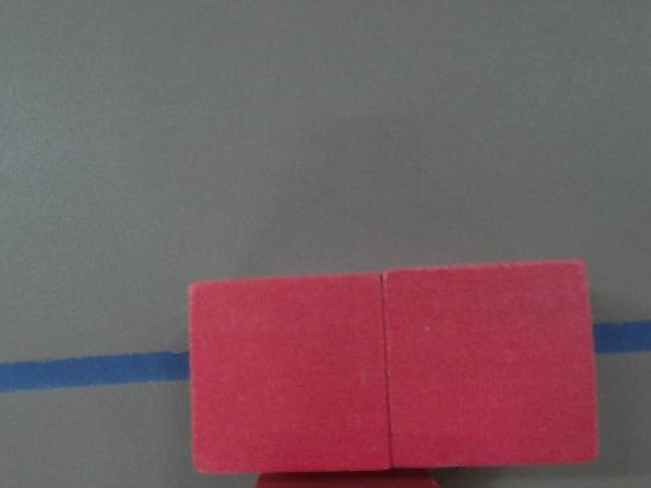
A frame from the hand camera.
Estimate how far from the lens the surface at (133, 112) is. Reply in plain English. From the viewpoint of this photo, the surface at (133, 112) is 21.3 cm away.
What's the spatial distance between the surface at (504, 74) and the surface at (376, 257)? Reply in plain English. The surface at (376, 257) lies at a distance from the surface at (504, 74) of about 7.5 cm.
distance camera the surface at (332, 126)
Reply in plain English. The scene depth at the surface at (332, 126) is 21.1 cm.
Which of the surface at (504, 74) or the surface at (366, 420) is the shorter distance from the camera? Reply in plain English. Measured from the camera, the closer of the surface at (504, 74) and the surface at (366, 420) is the surface at (366, 420).
